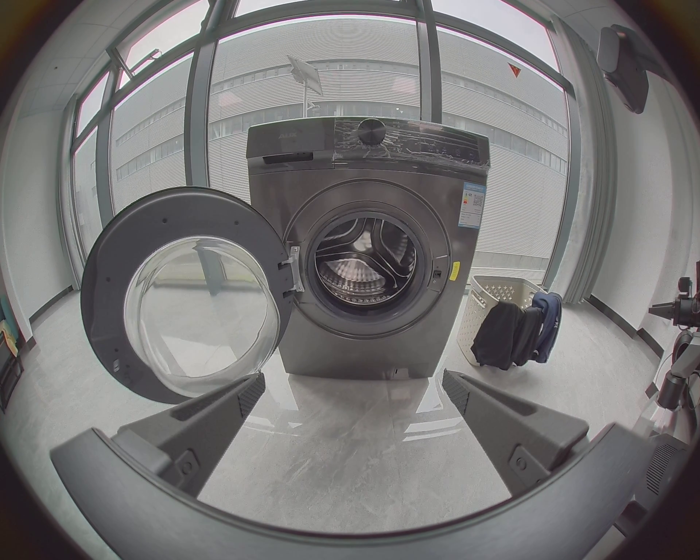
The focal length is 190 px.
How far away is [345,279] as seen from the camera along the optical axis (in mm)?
557

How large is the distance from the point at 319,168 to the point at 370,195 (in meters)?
0.130

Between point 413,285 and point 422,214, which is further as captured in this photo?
point 413,285

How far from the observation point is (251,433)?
468 millimetres

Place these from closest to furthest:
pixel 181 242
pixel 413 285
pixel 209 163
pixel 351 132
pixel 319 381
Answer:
pixel 181 242 → pixel 351 132 → pixel 413 285 → pixel 319 381 → pixel 209 163

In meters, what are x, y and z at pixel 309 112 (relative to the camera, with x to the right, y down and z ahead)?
(-0.236, -0.996, 0.885)

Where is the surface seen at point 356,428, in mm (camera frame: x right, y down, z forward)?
(24, 482, 515)

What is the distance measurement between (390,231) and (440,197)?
150 mm

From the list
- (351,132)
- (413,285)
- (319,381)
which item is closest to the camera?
(351,132)

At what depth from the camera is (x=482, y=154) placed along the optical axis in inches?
13.13

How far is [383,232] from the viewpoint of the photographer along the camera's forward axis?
473 mm

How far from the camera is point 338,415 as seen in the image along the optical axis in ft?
1.838

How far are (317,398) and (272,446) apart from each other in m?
0.229

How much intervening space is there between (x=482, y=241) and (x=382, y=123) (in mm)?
1290

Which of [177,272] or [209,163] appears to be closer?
[177,272]

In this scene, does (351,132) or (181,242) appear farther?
(351,132)

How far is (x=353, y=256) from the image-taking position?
0.515 meters

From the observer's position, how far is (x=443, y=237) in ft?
1.432

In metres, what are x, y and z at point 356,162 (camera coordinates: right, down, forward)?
(0.015, -0.253, 0.369)

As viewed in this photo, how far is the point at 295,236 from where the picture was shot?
459 mm

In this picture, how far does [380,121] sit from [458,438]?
906mm

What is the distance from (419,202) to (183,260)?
1.587 feet

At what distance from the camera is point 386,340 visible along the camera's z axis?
579 millimetres
